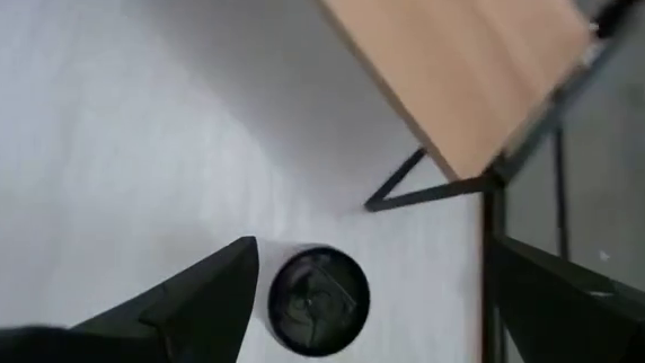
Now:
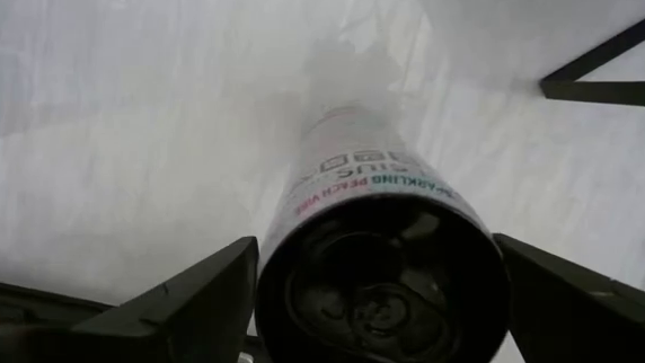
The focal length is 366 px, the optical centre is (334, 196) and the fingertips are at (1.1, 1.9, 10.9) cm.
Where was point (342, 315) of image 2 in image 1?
[304, 307]
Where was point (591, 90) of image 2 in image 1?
[394, 200]
